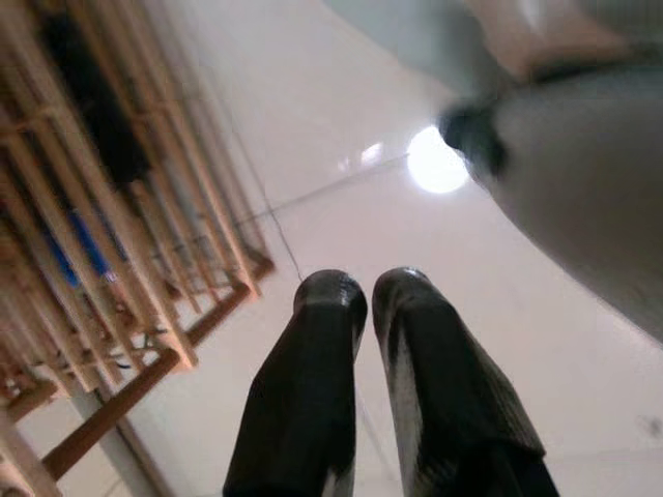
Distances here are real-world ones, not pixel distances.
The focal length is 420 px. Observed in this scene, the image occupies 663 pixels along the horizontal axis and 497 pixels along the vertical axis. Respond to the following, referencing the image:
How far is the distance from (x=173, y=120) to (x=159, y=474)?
0.916 metres

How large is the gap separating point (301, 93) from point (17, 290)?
17.19 inches

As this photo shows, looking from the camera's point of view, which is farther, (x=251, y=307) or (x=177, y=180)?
(x=251, y=307)

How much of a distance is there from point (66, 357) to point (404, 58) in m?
0.554

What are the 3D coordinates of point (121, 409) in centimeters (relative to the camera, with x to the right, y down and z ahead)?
(-21.8, 16.1, 42.8)

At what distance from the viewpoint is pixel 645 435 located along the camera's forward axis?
685 mm

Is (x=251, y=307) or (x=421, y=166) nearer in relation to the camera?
(x=421, y=166)

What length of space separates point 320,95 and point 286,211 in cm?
19.2

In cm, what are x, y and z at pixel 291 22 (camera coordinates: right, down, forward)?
(-6.0, -31.8, 57.4)

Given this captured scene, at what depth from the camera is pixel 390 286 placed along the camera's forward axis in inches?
3.61

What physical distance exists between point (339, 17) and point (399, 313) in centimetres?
57.6

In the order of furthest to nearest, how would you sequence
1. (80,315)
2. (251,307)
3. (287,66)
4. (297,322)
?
(251,307), (287,66), (80,315), (297,322)

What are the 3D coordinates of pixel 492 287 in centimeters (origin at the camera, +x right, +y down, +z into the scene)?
(24.0, 5.4, 64.1)

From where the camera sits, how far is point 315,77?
0.599 metres

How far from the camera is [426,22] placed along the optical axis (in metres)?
0.511

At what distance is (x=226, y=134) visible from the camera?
0.656 meters

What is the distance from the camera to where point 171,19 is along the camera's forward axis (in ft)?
1.940

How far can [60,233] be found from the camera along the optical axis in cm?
42.8

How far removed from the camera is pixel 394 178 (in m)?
0.633

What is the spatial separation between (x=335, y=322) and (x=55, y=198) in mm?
462

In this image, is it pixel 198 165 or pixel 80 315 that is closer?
pixel 80 315

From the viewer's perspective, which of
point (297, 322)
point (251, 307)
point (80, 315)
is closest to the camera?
point (297, 322)

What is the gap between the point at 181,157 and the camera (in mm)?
628
